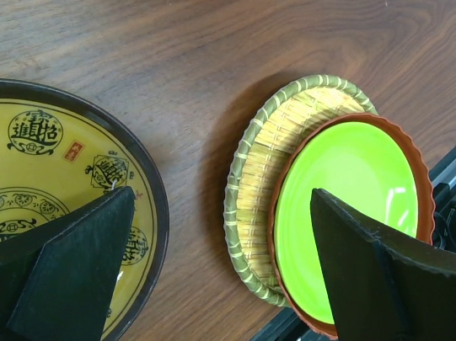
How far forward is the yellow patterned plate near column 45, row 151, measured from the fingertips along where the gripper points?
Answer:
2.2 centimetres.
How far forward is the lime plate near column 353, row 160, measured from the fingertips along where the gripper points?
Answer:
8.2 centimetres.
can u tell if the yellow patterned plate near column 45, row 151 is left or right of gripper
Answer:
Left.
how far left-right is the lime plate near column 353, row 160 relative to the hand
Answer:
Right by 10.0 centimetres.
